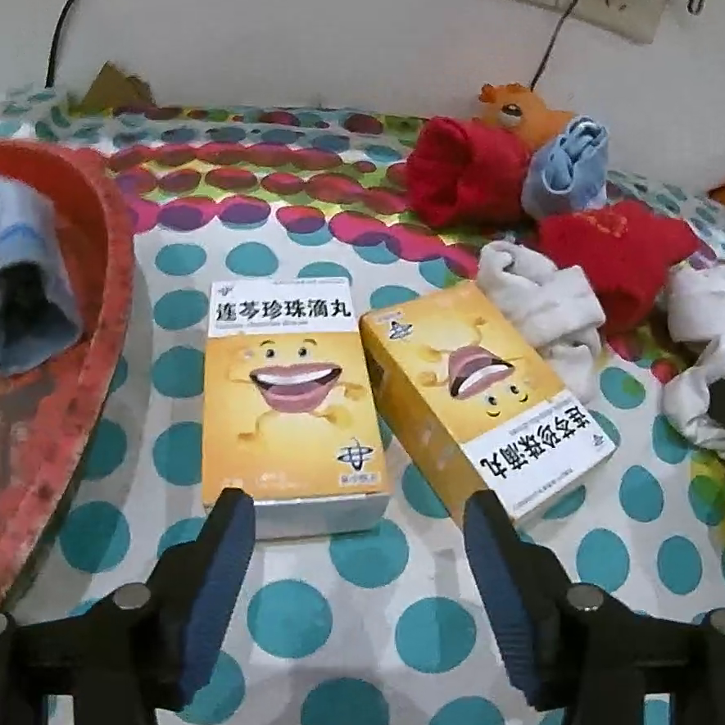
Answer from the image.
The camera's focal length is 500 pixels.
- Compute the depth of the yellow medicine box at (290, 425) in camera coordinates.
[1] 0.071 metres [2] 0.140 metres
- [2]
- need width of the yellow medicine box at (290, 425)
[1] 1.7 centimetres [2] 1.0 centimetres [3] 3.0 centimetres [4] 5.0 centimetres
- [4]
